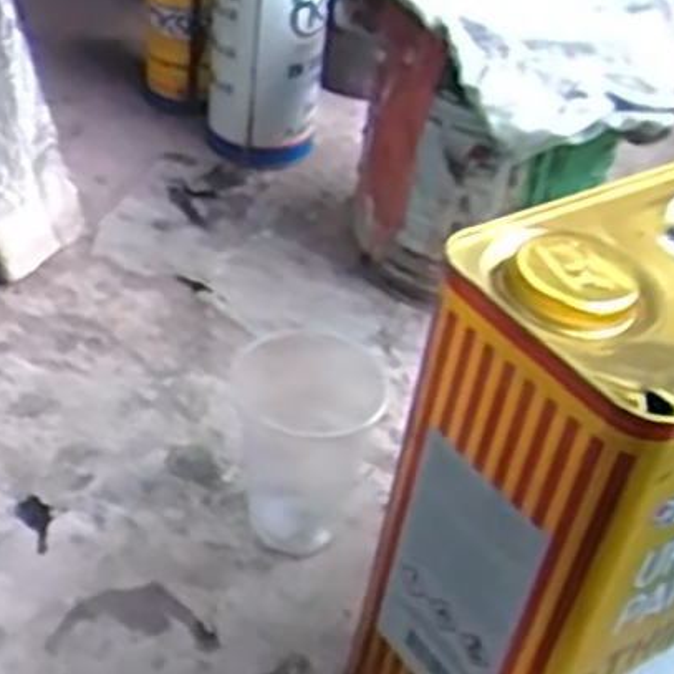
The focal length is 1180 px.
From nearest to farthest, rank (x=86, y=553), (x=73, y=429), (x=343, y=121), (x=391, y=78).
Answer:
(x=86, y=553) → (x=73, y=429) → (x=391, y=78) → (x=343, y=121)

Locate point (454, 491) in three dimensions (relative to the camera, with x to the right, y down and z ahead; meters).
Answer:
(0.042, 0.056, 0.430)

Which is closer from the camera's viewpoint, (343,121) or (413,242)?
(413,242)

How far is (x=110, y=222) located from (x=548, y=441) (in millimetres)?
500

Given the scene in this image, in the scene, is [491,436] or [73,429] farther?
[73,429]

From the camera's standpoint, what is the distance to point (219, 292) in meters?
0.774

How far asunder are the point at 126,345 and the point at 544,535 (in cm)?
38.6

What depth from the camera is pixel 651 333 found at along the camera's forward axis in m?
0.386

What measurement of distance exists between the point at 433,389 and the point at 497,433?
0.033 meters

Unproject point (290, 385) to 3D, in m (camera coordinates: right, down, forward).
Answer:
(-0.028, 0.029, 0.710)

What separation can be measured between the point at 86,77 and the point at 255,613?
1.878 ft

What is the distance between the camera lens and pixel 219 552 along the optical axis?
61.2 centimetres

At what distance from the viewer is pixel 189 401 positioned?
27.35 inches

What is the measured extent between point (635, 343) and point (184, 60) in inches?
24.27

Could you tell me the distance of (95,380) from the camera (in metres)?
0.702

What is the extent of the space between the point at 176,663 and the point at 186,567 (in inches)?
2.33

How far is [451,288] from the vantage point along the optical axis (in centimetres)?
40.0

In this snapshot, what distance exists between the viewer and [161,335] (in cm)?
73.7

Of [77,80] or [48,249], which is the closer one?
[48,249]

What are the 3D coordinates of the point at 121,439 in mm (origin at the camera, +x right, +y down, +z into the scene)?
(-123, 59, 667)

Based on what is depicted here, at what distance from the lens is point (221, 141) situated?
0.894 meters

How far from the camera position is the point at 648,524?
38.7cm

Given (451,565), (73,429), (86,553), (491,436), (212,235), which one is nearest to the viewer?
(491,436)
